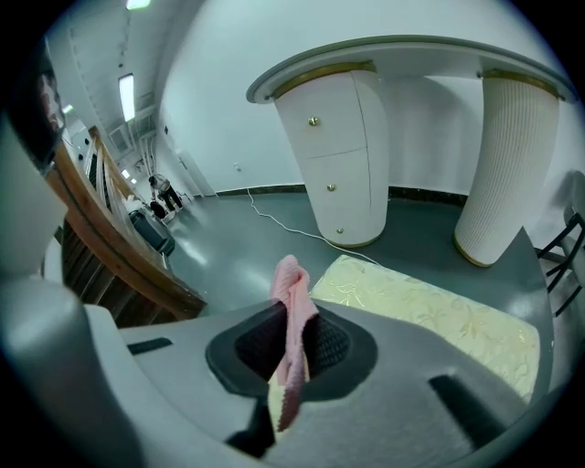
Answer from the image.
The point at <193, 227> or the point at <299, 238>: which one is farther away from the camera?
the point at <193, 227>
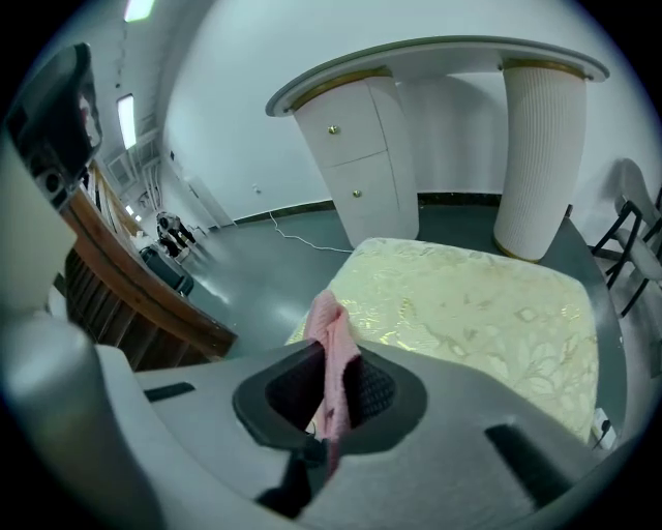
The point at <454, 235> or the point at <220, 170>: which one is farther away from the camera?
the point at <220, 170>
